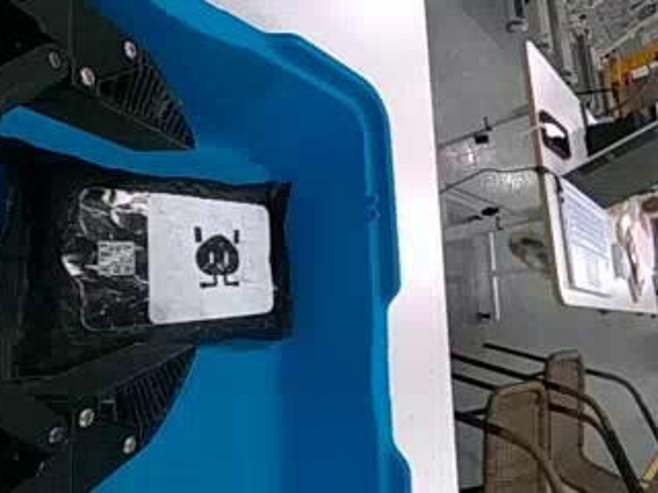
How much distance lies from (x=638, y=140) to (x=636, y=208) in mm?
827

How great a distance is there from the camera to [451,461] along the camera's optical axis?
392 millimetres

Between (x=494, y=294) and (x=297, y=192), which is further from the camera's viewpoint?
(x=494, y=294)

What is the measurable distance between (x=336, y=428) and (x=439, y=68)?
7.438 ft

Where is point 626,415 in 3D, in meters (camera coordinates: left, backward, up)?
(-2.580, -3.756, -1.476)

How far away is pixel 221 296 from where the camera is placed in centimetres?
20.7

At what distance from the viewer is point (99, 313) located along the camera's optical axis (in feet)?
0.553

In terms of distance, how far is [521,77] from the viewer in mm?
3074

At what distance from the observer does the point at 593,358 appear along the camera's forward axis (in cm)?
331.6

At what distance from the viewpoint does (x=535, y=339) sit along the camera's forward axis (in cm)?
255.5

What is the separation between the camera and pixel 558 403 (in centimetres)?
147.1

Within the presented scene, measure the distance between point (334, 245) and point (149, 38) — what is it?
13.5 cm

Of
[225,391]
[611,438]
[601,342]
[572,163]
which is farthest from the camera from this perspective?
[601,342]

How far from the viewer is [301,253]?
0.268 m

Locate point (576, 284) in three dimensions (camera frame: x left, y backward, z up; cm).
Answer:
(-51.2, -90.1, -7.9)

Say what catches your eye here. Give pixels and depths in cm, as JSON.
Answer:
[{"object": "black pouch", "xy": [46, 206], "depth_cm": 16.6}]

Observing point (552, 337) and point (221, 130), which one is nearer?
point (221, 130)

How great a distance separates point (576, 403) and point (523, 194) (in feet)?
4.912
